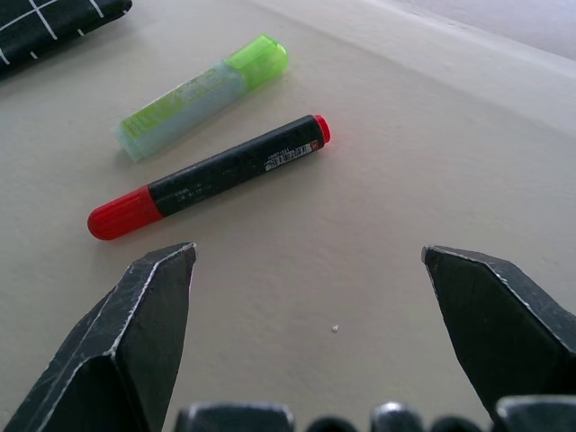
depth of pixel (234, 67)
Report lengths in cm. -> That's 21.3 cm.
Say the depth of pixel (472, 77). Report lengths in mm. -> 212 mm, roughly.
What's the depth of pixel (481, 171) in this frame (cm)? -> It's 17.9 cm away.
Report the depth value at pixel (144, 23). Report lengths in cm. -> Looks like 27.1 cm.
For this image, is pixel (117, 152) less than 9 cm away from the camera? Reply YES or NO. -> NO
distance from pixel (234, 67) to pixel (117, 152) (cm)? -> Best guess: 8.7 cm.
